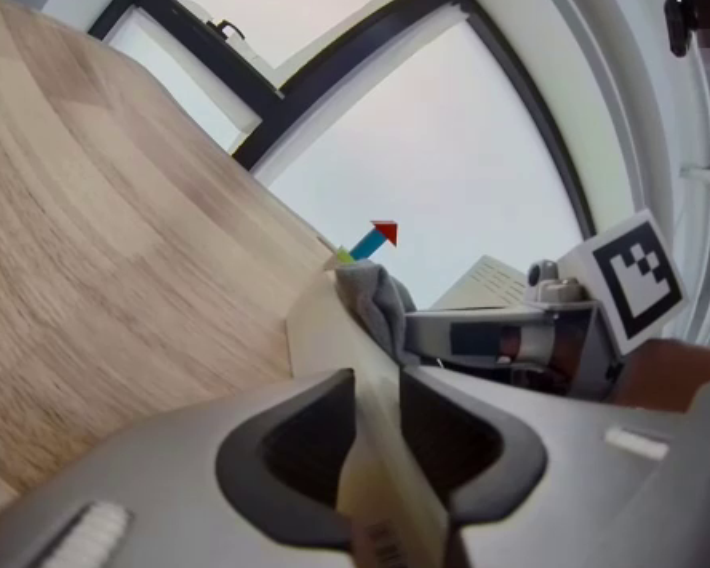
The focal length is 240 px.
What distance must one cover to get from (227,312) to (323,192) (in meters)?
0.753

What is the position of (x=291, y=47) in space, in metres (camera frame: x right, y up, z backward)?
(-0.235, 0.811, -0.592)

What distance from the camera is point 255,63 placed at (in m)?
0.604

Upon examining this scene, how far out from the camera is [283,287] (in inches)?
9.45

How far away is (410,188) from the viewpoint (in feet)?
2.776

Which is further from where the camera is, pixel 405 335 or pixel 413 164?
pixel 413 164

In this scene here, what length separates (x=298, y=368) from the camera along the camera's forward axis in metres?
0.157

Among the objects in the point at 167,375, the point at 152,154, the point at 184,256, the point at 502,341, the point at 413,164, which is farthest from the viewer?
the point at 413,164

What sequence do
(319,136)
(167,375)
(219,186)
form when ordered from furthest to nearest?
(319,136)
(219,186)
(167,375)

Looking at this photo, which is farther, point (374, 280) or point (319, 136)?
point (319, 136)

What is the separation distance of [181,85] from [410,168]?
886 millimetres

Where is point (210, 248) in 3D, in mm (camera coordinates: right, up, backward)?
(-121, 27, -183)

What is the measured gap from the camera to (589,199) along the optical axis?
89.3cm

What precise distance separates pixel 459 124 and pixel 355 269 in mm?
951

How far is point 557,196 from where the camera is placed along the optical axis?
93.5cm

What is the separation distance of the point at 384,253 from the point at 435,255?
224 millimetres

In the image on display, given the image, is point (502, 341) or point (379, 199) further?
point (379, 199)

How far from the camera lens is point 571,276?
0.121m

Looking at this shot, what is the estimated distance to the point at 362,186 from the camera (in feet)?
2.706

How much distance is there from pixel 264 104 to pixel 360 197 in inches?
17.96

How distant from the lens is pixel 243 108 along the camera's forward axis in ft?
2.047

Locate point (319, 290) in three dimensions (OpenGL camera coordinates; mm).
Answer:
(-28, -5, -189)

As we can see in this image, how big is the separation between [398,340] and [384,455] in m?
0.070
